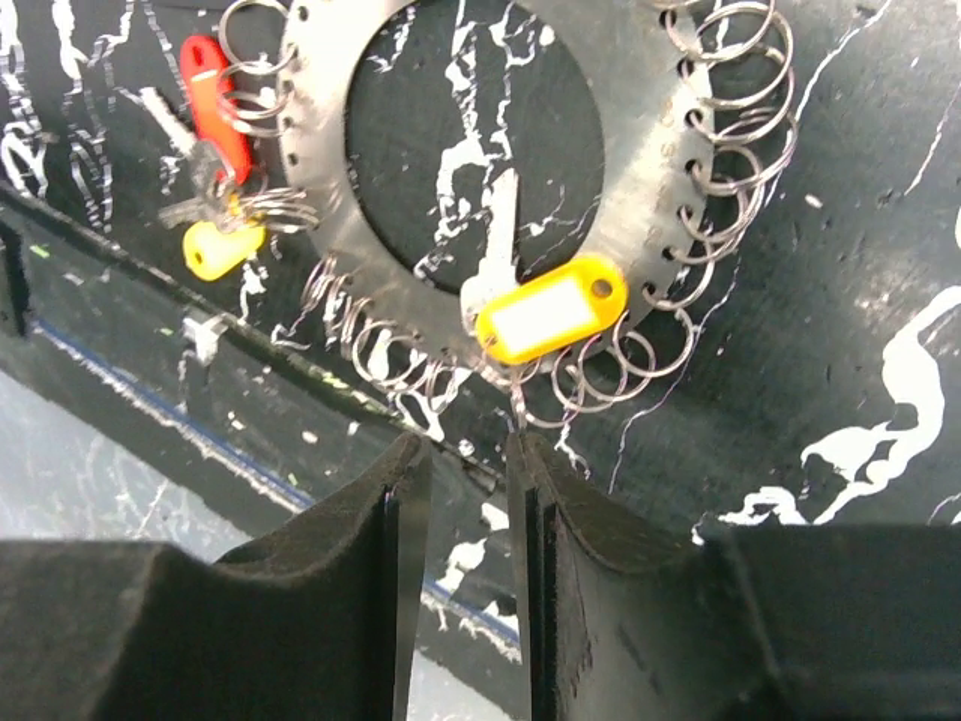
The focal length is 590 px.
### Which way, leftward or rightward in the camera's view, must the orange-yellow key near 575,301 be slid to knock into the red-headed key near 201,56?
leftward

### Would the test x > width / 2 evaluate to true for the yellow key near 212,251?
no

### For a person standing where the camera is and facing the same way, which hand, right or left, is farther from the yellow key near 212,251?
right

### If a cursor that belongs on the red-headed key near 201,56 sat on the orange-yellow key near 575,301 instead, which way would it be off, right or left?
right

